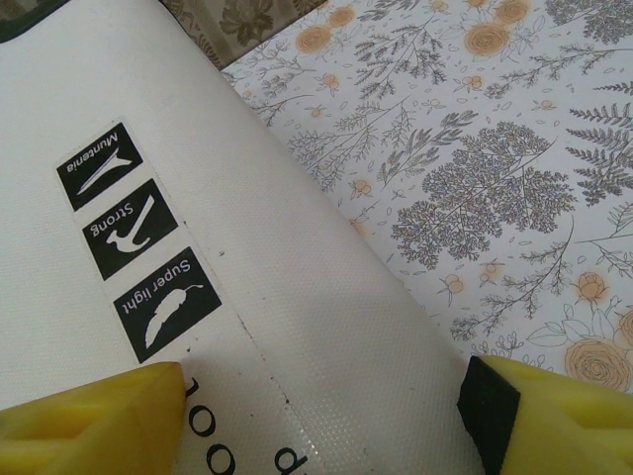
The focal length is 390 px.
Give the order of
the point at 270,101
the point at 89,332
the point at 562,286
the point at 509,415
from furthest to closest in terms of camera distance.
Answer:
the point at 270,101, the point at 562,286, the point at 89,332, the point at 509,415

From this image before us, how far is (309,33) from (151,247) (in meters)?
0.394

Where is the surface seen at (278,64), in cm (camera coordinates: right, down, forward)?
(-4.6, -19.3, 42.8)

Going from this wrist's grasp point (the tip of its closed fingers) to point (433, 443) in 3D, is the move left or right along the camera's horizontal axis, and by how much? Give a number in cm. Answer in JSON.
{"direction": "right", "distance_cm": 2.5}

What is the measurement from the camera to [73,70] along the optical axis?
15.1 centimetres

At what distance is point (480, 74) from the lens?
35.9cm

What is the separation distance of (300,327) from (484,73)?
351 mm

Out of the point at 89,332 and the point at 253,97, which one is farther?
the point at 253,97

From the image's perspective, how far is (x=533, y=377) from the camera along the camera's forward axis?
7.9cm

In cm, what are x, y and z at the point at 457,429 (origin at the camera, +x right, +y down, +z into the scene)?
(3.4, 4.7, 9.3)

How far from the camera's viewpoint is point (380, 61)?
15.51 inches

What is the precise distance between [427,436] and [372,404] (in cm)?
1.5

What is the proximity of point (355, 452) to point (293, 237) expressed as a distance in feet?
0.190

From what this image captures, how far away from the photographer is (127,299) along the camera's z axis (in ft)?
0.383

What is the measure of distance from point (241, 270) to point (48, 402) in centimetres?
5.3

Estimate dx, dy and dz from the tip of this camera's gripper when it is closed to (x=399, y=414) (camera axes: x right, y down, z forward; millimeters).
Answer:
(18, 9, 1)

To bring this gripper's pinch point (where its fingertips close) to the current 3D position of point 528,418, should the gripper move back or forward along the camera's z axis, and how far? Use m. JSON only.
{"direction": "back", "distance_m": 0.027}

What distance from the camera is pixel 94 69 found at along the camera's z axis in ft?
0.488

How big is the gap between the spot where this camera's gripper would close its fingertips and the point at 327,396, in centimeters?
0.5

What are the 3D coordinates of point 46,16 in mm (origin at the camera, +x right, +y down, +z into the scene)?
(-115, -94, 162)

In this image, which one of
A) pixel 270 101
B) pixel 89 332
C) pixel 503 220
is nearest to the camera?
pixel 89 332

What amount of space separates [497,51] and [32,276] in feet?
1.322

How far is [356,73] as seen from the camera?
39.6 centimetres

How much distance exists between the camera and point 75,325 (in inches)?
4.65

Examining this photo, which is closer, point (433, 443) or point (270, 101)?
point (433, 443)

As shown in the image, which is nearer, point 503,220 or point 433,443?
point 433,443

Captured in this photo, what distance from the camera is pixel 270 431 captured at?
0.296 ft
